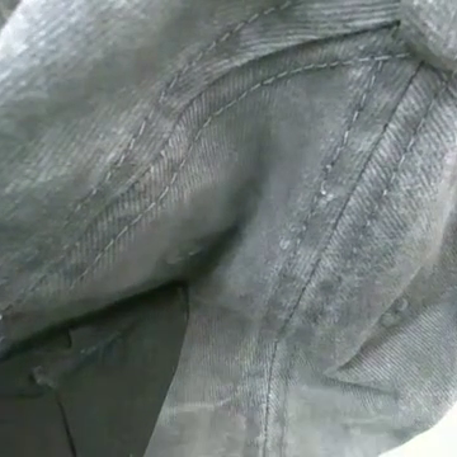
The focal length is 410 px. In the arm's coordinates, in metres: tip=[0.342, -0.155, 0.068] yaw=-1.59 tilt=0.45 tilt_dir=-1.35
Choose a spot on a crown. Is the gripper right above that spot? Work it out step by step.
Crown: at (305, 255)
Where the gripper would land: (320, 304)
Offset right in the image ≈ -0.007 m
Offset up in the image ≈ 0.016 m
Image right, in the arm's axes = (cos(yaw), sin(yaw)) = (cos(-1.59), sin(-1.59)) = (-0.019, -1.000)
Image up, in the arm's axes = (-sin(yaw), cos(yaw)) = (1.000, -0.019)
Move = offset right × image right + offset up × image up = -0.007 × (-0.019, -1.000) + 0.016 × (1.000, -0.019) = (0.016, 0.007) m
Target = tip + move = (0.342, -0.155) + (0.016, 0.007) = (0.358, -0.148) m
Length of the move = √(0.016² + 0.007²) = 0.017 m
Lined up (within 0.02 m)? 0.017 < 0.02, so yes
